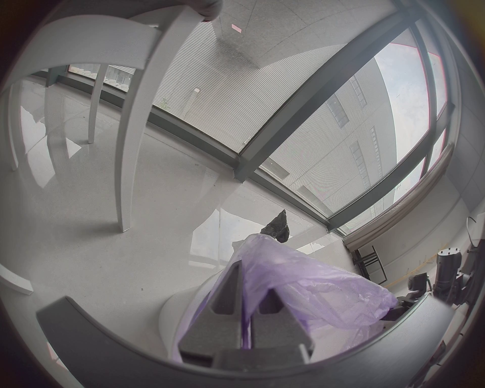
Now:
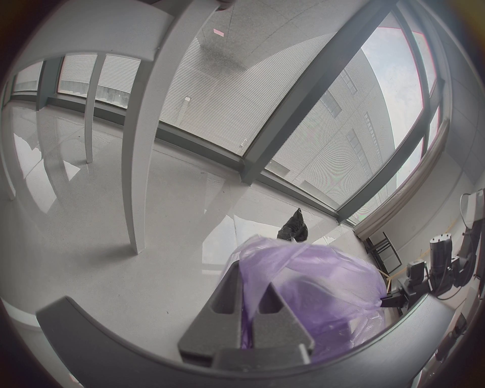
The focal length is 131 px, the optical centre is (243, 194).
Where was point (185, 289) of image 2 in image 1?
[162, 271]
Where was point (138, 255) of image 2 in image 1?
[124, 233]
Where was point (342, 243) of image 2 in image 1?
[329, 252]
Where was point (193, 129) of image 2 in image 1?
[194, 121]
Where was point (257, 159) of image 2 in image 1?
[252, 157]
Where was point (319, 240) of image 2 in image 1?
[307, 246]
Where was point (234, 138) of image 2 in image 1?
[234, 134]
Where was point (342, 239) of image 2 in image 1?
[330, 247]
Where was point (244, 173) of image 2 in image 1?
[237, 169]
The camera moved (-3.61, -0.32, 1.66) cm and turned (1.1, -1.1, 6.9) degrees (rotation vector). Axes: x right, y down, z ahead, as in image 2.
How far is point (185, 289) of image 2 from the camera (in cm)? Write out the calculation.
Same point in image 1: (162, 271)
Lens distortion: too large to triangulate
Estimated depth ≈ 25.1 cm
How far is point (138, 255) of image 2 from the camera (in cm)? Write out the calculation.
Same point in image 1: (124, 233)
Lens distortion: too large to triangulate
Estimated depth ≈ 23.9 cm
